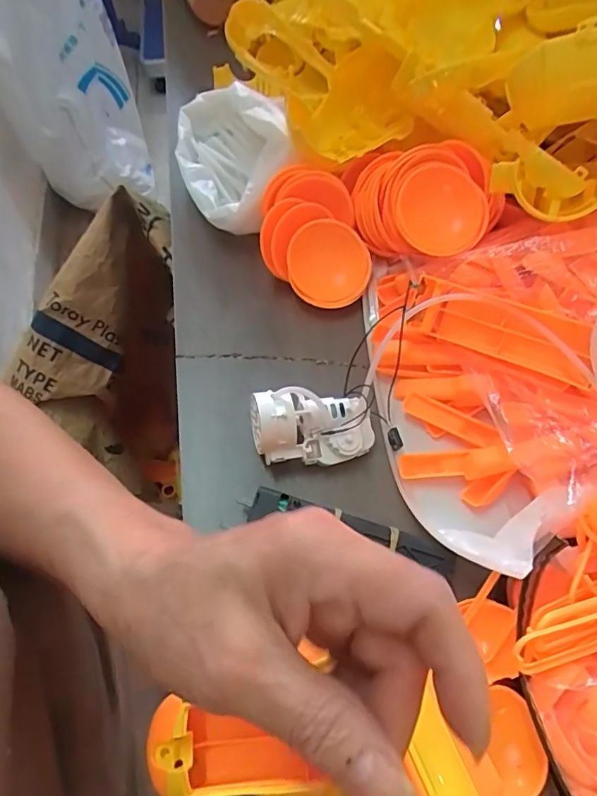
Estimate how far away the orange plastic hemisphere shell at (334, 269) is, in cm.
35.4
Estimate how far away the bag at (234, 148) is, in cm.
39.7
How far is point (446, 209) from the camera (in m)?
0.33
